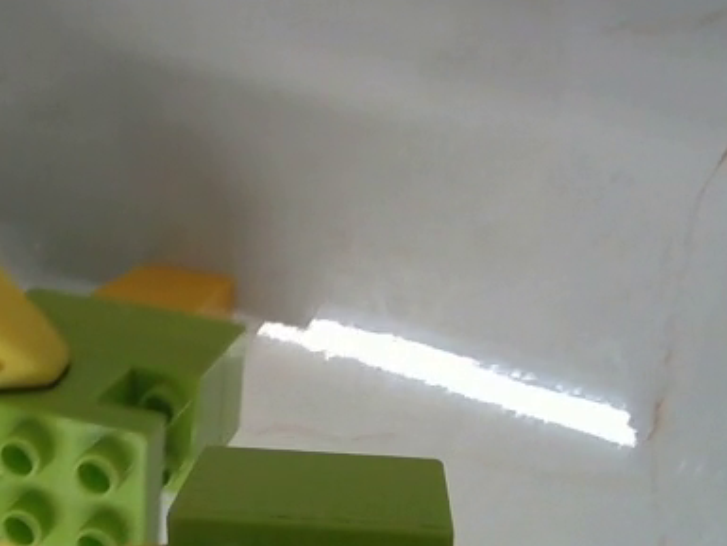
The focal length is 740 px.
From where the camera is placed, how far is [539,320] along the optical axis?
0.727 feet

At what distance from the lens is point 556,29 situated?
0.652 feet

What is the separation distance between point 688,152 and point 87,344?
6.27 inches

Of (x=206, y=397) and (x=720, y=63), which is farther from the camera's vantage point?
(x=720, y=63)

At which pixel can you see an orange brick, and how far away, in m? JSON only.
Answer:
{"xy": [169, 288], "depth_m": 0.221}

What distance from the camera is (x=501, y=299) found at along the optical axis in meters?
0.222

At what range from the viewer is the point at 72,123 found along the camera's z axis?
228 mm

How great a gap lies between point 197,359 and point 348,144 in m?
0.081

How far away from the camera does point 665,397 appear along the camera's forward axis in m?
0.222

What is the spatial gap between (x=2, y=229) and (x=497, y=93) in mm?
166

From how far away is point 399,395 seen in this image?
9.30 inches

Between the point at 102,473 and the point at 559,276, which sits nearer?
the point at 102,473

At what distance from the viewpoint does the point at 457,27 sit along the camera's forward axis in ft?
0.665

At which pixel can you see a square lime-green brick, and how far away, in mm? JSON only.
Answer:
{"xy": [308, 518], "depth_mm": 79}

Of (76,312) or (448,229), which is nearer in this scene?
(76,312)

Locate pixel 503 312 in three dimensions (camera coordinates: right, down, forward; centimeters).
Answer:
(4.1, 1.2, 22.3)

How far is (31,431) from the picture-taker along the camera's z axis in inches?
5.45

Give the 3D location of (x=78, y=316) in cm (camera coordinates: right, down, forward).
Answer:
(-7.1, 1.1, 17.9)
